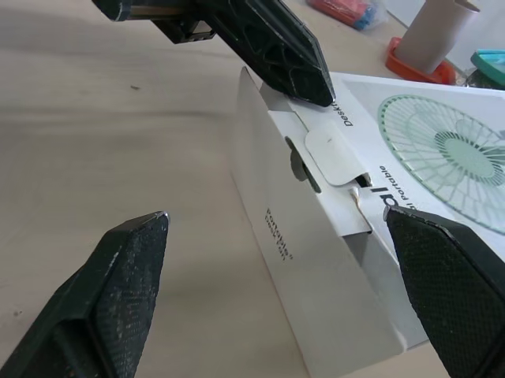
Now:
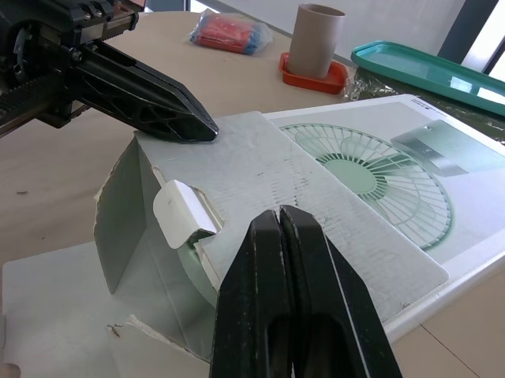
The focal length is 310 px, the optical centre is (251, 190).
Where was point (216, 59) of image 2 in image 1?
[325, 24]
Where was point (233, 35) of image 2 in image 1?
[350, 4]
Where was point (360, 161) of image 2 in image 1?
[476, 146]
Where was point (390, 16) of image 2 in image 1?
out of view
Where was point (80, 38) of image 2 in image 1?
out of view
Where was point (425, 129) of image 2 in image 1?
out of view
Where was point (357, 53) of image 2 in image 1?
[480, 55]
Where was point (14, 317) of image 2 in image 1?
[115, 181]
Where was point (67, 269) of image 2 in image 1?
[162, 159]
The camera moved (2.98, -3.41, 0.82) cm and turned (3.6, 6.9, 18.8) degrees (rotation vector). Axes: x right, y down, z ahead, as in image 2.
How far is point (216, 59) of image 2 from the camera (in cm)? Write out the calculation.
Same point in image 1: (325, 24)
Lens distortion: small
With the camera's turn undone = (325, 24) rotated by (-3.6, -6.9, -18.8) degrees = (234, 41)
Parallax in x = 234 - 216 = 18 px
Pixels from centre = 234 - 251 = -17 px
Depth = (focal length × move right - pixels from centre × move ahead) / parallax = (310 × 2.98 - (-17) × 0.82) / 18 = (923.8 - (-13.94)) / 18 = 937.74 / 18 = 52.1 cm
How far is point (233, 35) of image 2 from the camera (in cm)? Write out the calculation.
Same point in image 1: (350, 4)
Lens distortion: small
With the camera's turn undone = (350, 4) rotated by (-3.6, -6.9, -18.8) degrees = (250, 18)
Parallax in x = 250 - 233 = 17 px
Pixels from centre = 250 - 251 = -1 px
Depth = (focal length × move right - pixels from centre × move ahead) / parallax = (310 × 2.98 - (-1) × 0.82) / 17 = (923.8 - (-0.82)) / 17 = 924.62 / 17 = 54.4 cm
